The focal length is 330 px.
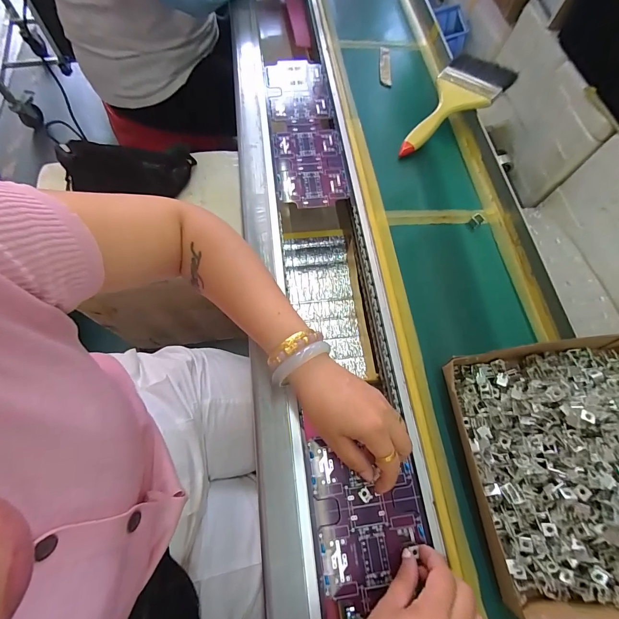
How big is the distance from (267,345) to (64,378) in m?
0.15

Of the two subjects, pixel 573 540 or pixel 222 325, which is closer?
pixel 573 540

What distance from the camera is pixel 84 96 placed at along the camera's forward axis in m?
1.53

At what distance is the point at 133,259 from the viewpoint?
30.3 cm

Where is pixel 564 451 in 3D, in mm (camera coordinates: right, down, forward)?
(229, 128, 297)

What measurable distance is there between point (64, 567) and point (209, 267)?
0.817ft

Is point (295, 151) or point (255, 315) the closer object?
point (255, 315)

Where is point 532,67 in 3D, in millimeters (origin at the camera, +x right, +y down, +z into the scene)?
(378, -410, 561)

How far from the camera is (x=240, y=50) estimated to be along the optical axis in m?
0.57

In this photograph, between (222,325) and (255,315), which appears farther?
(222,325)

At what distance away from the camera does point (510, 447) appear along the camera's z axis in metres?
0.32

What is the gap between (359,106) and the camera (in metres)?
0.58

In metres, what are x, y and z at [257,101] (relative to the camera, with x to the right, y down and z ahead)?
(-0.084, -0.339, 0.539)

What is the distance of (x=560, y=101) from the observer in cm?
51.9

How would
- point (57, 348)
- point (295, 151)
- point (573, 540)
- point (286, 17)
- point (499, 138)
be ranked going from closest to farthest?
point (57, 348) < point (573, 540) < point (295, 151) < point (499, 138) < point (286, 17)

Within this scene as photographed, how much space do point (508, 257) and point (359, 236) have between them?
0.20 meters

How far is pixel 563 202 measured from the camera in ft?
1.75

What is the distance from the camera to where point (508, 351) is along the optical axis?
1.093ft

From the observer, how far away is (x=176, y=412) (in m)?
0.43

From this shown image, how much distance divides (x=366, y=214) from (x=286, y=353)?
261mm

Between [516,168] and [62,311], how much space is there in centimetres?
71.7

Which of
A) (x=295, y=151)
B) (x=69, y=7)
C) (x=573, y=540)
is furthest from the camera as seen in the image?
(x=69, y=7)

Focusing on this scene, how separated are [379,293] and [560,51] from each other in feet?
1.59
